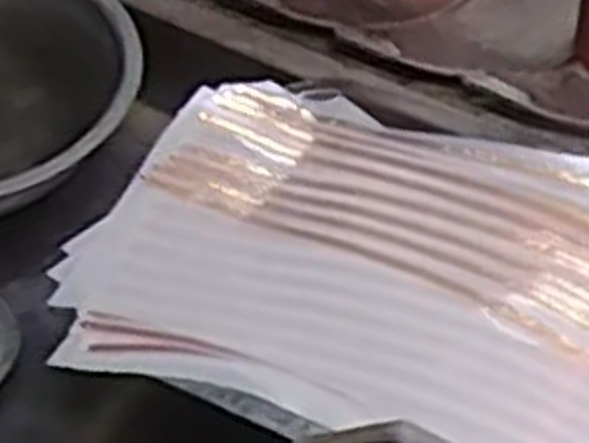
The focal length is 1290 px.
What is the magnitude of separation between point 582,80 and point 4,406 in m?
0.350

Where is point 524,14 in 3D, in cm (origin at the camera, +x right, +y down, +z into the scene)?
(13.3, -11.9, 75.8)

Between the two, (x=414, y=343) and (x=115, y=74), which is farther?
(x=115, y=74)

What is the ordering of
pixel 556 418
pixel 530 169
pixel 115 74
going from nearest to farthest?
pixel 556 418 → pixel 530 169 → pixel 115 74

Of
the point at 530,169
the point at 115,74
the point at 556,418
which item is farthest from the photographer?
the point at 115,74

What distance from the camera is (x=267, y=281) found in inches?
23.13

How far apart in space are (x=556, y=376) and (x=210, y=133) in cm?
20.3

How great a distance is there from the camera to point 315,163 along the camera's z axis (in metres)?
0.625

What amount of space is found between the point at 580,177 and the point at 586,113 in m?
0.105

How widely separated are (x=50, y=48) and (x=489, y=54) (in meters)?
0.244

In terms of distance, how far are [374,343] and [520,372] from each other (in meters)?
0.064

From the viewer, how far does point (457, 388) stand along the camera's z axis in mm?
546

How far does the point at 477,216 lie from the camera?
601mm

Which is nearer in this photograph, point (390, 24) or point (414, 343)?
point (414, 343)

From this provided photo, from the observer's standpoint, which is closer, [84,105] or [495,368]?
[495,368]

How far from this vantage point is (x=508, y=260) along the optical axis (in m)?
0.587

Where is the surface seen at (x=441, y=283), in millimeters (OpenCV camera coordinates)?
(66, 28, 581)

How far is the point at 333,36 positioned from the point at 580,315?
0.800ft

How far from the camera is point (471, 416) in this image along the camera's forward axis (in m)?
0.535

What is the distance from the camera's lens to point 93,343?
0.542 metres

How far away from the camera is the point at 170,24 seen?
739 mm

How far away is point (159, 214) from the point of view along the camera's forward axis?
60.4cm

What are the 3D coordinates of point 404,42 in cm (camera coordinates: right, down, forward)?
(6.3, -10.3, 75.5)
